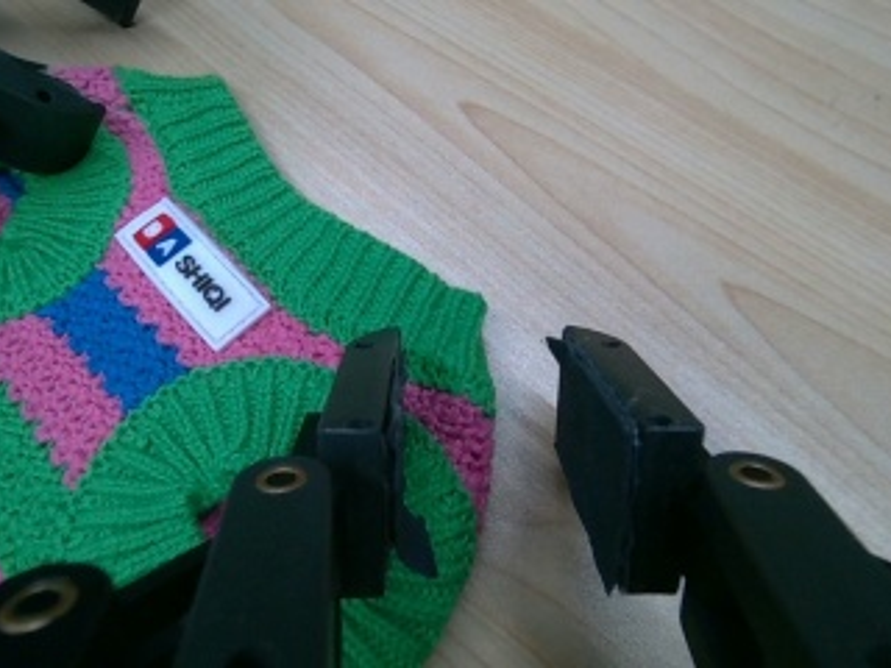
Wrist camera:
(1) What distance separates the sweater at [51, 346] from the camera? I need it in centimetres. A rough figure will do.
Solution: The camera is 12 centimetres from the sweater at [51, 346].
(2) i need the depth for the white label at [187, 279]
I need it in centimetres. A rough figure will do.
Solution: About 12 centimetres from the camera.
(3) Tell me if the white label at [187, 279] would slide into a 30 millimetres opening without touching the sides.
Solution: Yes
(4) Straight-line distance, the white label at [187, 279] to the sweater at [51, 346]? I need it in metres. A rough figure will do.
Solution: Around 0.03 metres, point to point.
